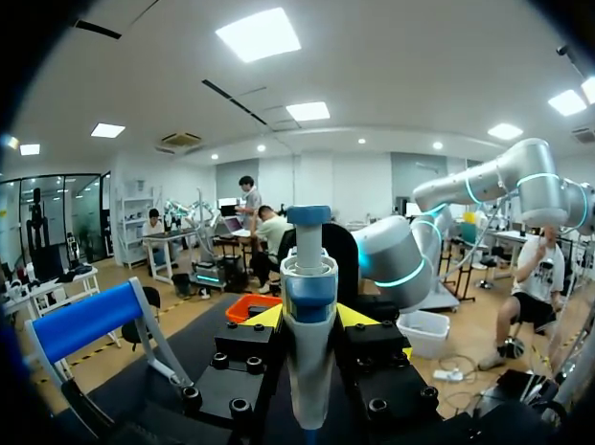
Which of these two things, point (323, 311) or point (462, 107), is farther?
point (462, 107)

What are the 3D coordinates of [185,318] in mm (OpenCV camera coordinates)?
(-1233, 1023, 1792)

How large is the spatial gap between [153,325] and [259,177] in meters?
5.78

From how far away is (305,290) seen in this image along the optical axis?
0.08m

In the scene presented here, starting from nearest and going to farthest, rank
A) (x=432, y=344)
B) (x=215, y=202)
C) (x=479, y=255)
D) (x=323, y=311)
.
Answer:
1. (x=323, y=311)
2. (x=432, y=344)
3. (x=479, y=255)
4. (x=215, y=202)

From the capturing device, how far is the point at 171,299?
218.7cm

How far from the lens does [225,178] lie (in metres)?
6.10

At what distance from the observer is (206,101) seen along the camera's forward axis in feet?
7.39

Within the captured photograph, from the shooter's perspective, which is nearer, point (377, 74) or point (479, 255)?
point (377, 74)

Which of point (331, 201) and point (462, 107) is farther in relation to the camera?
point (331, 201)

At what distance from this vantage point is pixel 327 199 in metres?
5.17

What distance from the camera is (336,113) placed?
9.806 ft

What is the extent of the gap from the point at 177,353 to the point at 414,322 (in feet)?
5.67

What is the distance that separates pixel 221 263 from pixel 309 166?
3.49 meters

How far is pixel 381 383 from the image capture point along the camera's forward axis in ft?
0.18

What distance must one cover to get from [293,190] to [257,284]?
3335mm

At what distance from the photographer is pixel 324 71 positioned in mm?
1782

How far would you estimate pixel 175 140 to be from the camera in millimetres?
3405

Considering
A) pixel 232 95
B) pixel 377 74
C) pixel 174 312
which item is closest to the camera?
pixel 377 74

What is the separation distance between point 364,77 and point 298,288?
2.57 meters

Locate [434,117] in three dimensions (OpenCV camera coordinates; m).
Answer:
(2.241, -1.791, 2.483)

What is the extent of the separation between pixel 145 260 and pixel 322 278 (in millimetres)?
5027

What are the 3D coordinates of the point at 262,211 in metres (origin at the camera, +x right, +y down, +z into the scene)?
(-0.438, -0.142, 2.492)
